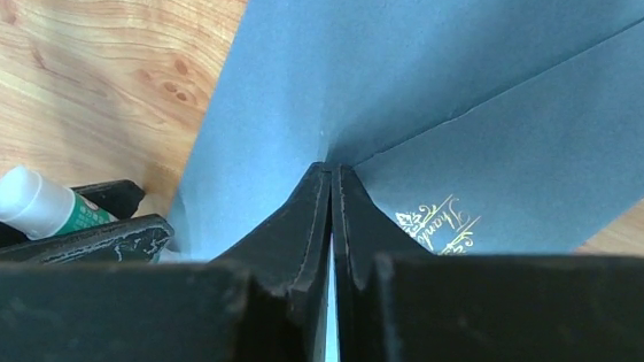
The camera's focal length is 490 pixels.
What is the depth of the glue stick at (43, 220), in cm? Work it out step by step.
True size ≈ 1.8 cm
Endpoints: (33, 239), (63, 188)
Size in the image = √((63 − 33)² + (239 − 188)²) = 59 px
Distance from the camera = focal length × true size / size in the image = 490 × 1.8 / 59 = 14.9 cm
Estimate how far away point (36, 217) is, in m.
0.155
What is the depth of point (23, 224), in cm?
15.4
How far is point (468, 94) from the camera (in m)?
0.121
